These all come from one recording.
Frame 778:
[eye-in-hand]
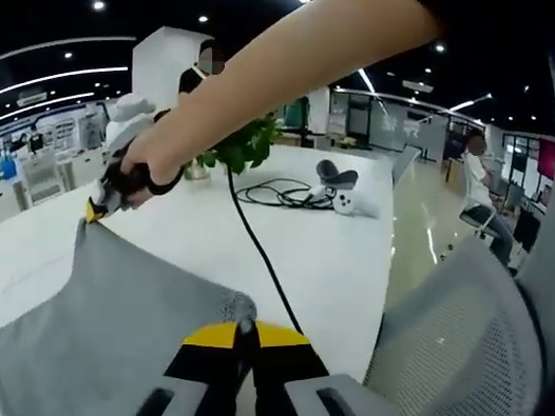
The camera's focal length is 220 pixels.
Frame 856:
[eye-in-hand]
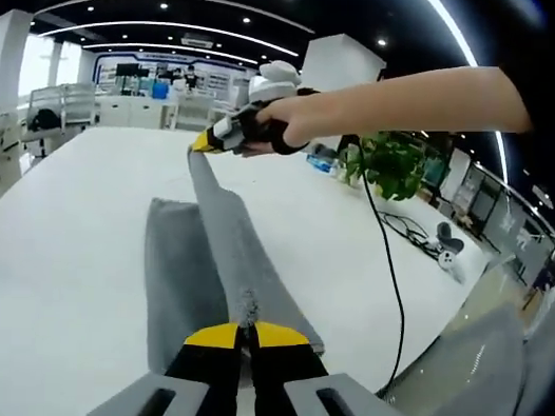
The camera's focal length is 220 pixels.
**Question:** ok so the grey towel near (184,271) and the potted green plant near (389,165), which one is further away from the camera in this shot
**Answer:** the potted green plant

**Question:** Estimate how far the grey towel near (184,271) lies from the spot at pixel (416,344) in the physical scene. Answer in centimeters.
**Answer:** about 39.6 cm

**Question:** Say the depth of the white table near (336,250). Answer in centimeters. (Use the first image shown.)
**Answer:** about 43.6 cm

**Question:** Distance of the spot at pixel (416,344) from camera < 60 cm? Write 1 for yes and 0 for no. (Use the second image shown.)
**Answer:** 1

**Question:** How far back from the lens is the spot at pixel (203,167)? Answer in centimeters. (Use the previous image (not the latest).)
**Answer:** about 82.6 cm

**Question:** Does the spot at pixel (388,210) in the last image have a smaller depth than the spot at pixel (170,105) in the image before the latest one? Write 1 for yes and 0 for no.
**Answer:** 1

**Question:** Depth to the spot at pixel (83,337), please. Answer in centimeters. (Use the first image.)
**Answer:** about 16.4 cm

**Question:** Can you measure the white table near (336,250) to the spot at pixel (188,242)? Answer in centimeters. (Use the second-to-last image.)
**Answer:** about 30.1 cm

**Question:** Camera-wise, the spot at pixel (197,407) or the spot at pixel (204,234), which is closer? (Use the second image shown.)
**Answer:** the spot at pixel (197,407)

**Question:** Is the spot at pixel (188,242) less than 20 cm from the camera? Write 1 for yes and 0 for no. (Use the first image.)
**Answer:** 0

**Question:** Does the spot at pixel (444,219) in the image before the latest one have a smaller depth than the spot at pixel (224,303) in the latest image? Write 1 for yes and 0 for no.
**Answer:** 0

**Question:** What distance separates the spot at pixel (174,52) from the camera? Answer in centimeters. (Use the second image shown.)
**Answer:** about 461.7 cm

